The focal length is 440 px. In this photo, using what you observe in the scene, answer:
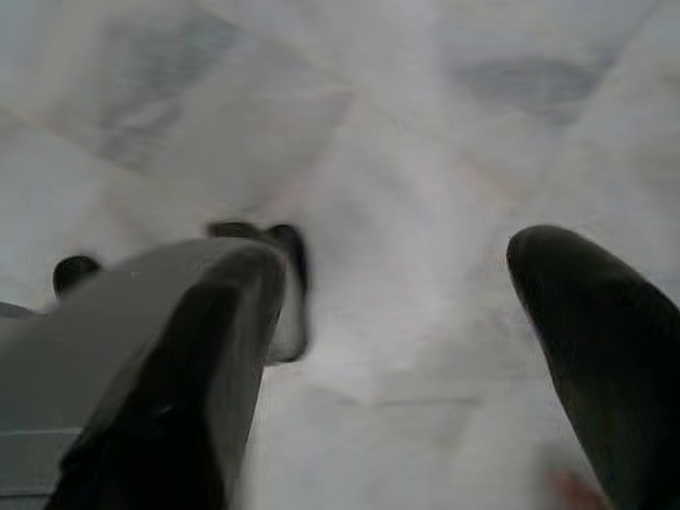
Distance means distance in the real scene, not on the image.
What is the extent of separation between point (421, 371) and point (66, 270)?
0.531 m

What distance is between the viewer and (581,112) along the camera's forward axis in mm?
629

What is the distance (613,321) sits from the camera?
66mm

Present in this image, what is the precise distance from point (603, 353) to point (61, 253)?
696 mm

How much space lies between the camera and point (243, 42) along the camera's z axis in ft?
1.903

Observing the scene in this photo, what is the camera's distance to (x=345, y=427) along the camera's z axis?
2.207 ft

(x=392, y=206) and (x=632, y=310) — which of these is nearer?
(x=632, y=310)

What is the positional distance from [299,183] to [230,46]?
20.2 centimetres

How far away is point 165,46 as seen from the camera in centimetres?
57.6

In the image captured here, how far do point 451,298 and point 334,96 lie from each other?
33.7 centimetres

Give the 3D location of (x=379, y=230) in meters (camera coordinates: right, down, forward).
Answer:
(0.056, -0.036, 0.633)

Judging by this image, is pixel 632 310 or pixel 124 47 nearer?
pixel 632 310

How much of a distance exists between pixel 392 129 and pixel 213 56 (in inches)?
10.26

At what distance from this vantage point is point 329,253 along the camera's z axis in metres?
0.635

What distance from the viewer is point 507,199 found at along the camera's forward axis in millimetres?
635

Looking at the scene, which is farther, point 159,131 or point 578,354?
point 159,131

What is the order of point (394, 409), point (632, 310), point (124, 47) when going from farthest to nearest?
point (394, 409) > point (124, 47) > point (632, 310)

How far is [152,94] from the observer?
0.585 meters

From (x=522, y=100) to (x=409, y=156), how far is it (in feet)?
0.582

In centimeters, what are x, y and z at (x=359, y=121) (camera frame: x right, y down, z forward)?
(2.7, -18.6, 60.5)

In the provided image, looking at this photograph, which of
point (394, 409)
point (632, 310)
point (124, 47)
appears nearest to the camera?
point (632, 310)

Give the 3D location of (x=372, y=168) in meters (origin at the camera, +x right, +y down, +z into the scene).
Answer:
(0.046, -0.123, 0.617)

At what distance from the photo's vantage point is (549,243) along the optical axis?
9.3 cm
